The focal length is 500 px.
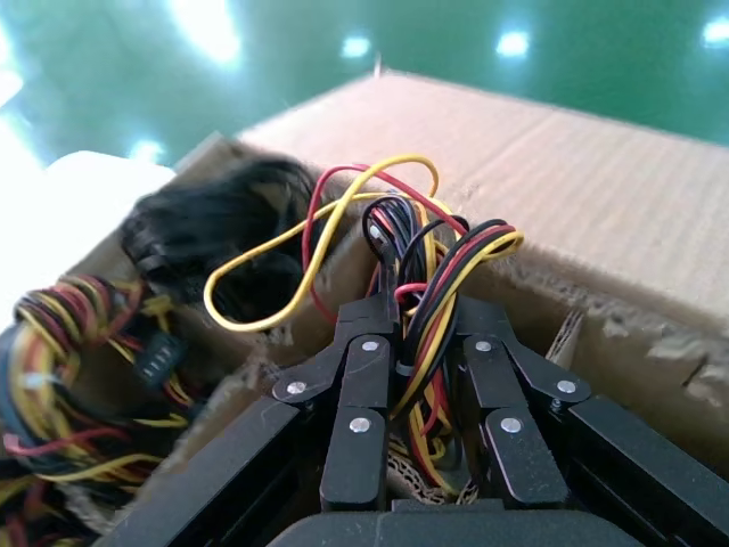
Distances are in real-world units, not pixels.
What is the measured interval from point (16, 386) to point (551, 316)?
0.197 m

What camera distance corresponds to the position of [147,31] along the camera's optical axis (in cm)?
253.8

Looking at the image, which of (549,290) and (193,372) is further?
(193,372)

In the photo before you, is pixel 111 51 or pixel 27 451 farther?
pixel 111 51

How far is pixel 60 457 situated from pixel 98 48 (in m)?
2.943

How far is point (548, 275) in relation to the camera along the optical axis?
19.3 centimetres

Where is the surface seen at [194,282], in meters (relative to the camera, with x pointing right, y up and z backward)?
(-0.072, -0.004, -0.213)

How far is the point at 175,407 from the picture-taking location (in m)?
0.234

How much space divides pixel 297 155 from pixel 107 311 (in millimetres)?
114

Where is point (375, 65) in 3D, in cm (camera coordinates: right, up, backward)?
(4.3, 79.3, -189.7)

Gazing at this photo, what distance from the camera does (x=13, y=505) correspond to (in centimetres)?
18.6

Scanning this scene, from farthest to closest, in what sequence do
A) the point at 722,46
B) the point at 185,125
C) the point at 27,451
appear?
the point at 185,125 → the point at 722,46 → the point at 27,451

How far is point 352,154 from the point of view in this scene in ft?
0.830

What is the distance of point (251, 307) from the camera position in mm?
224

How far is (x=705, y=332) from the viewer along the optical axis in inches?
6.44

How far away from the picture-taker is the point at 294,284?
220 mm

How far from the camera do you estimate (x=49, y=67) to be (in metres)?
2.550

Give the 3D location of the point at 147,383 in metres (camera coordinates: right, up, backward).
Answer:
(-0.098, -0.050, -0.227)

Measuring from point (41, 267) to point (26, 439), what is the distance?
0.591 m

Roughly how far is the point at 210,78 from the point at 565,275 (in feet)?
7.365

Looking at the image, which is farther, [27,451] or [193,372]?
[193,372]

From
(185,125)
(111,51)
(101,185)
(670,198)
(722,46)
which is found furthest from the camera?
(111,51)

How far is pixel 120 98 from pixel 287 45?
0.770 metres
